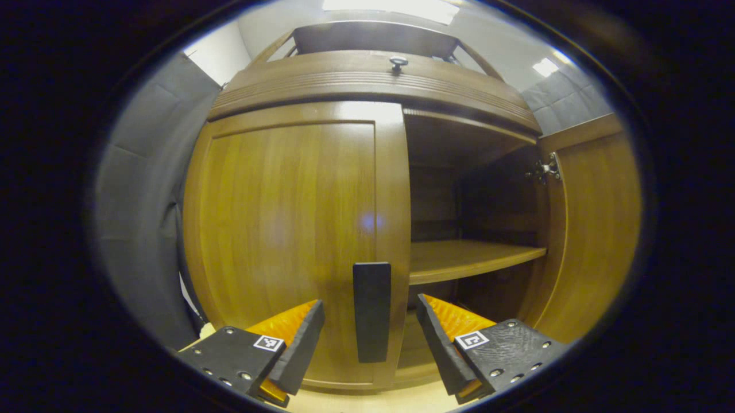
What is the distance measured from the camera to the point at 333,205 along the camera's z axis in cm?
14.5

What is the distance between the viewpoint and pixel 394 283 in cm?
15.0

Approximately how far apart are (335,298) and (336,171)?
12.5 centimetres

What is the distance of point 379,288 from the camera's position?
5.25 inches

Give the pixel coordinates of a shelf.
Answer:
[471, 258]

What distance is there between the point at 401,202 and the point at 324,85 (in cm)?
15.9

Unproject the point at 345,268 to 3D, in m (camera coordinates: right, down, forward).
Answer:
(-0.017, 0.056, 0.147)

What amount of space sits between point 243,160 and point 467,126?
9.99 inches

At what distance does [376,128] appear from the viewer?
0.490 ft

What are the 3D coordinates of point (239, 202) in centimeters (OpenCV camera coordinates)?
(-11.1, -0.7, 13.3)

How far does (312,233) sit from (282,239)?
0.027 meters

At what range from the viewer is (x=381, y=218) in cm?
15.0

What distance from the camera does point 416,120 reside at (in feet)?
0.600

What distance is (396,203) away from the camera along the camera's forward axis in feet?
0.500

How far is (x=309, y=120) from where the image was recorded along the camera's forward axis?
14.1cm

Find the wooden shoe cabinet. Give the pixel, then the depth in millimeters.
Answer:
[367,80], 151 millimeters
